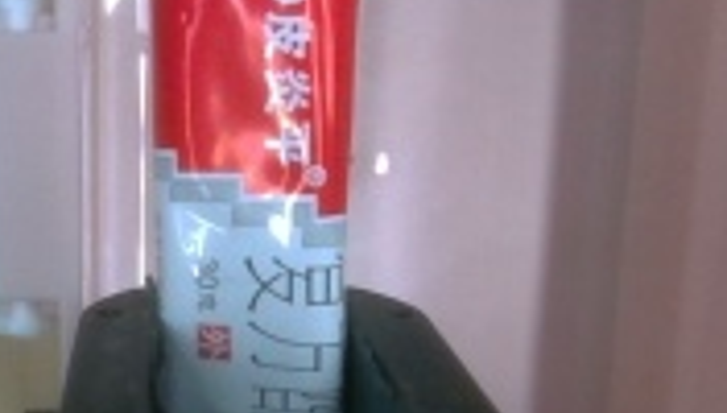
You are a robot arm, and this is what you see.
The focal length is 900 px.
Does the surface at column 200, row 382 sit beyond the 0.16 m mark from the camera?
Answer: No
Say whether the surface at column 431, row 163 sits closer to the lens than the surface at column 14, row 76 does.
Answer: No
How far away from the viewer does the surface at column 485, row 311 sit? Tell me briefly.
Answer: It's 0.260 m away.
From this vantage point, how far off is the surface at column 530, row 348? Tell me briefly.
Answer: Estimated at 0.264 m.
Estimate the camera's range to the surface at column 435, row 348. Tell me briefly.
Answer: Approximately 0.089 m.
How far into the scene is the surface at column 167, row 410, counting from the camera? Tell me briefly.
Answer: Roughly 0.087 m from the viewpoint.
